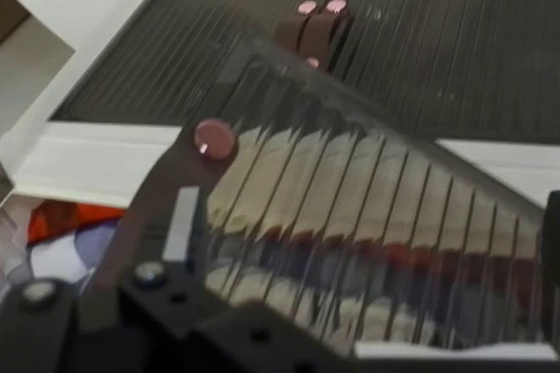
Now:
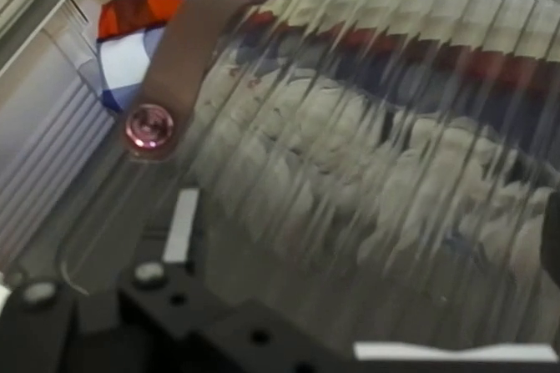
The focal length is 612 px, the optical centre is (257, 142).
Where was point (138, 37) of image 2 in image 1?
[69, 240]
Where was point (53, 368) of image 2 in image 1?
on the gripper
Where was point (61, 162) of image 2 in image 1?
out of view
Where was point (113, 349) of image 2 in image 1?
on the gripper
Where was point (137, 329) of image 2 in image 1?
on the gripper
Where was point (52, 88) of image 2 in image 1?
out of view
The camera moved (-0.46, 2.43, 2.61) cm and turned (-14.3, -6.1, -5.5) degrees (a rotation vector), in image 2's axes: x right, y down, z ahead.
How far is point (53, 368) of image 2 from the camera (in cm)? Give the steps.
Same point in image 1: it moves with the camera, so can't triangulate
Depth ~ 9.0 cm
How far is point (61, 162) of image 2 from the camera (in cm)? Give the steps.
Same point in image 1: out of view, so can't triangulate
Depth ~ 53.8 cm
